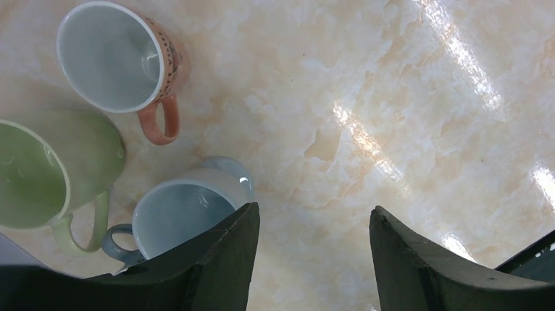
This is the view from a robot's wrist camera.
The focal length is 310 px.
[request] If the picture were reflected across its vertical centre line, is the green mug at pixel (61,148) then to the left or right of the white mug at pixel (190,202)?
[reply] right
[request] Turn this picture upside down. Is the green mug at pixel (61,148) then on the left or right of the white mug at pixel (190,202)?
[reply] right
